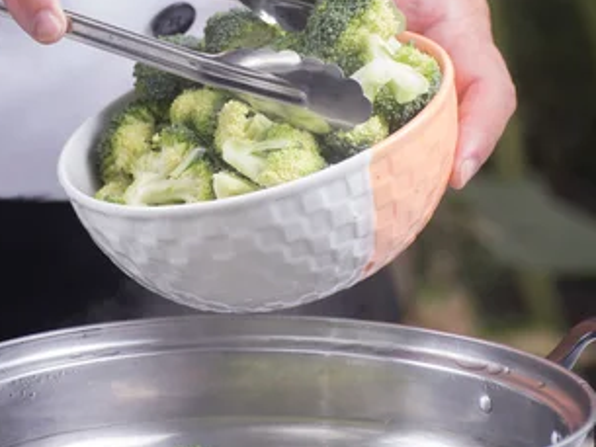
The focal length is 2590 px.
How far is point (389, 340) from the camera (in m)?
1.060
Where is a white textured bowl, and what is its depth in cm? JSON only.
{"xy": [278, 221], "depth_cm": 96.7}
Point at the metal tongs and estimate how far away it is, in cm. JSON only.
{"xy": [213, 69], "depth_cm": 98.2}
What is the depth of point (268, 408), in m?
1.058
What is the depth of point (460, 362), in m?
1.043
